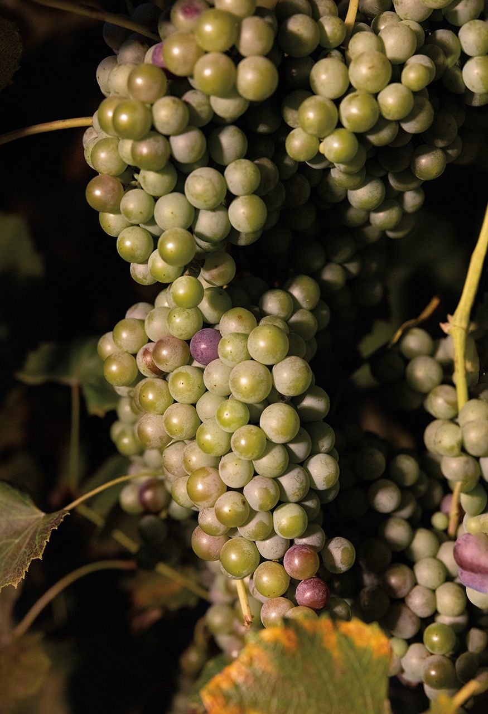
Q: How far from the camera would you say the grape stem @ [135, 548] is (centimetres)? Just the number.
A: 38.8
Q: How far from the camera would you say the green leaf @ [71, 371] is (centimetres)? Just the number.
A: 39.8
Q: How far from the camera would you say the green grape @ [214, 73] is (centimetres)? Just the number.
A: 26.7
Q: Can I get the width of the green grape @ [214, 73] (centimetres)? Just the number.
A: 1.3
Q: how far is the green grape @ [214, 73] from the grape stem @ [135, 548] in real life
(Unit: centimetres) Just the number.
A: 19.9
